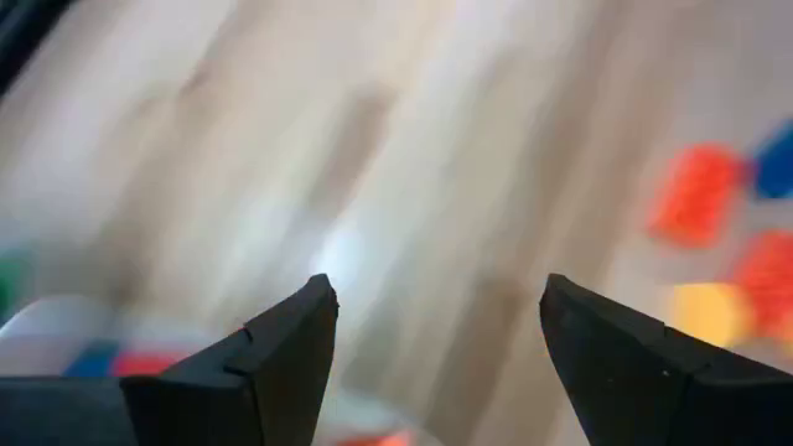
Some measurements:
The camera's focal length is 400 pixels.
Operator: Is the red block located at (763, 271) hovering to the left of the claw?
Robot: no
Operator: Which way, right or left, must a person slide the yellow half-round block located at (711, 310) in this image to put it in line with the gripper?
Robot: left
Operator: Say the robot moves its gripper 140 millimetres forward in the direction it's pointing. Would the fingertips end up short of where they'd be level with the yellow half-round block located at (711, 310)?
Robot: no
Operator: Does 57 millimetres of forward motion overshoot the red block located at (763, 271), in terms of where the gripper's fingertips end up?
Robot: no
